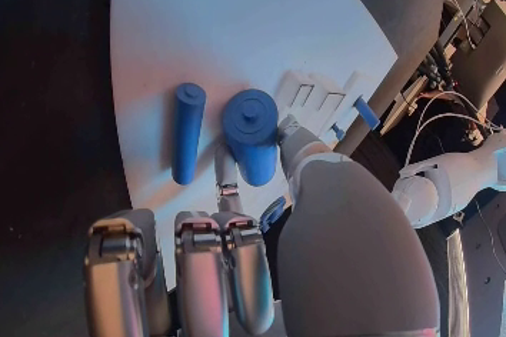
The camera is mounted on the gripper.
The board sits seven centimetres from the camera.
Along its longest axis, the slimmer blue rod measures five centimetres.
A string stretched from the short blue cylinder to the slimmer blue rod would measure four centimetres.
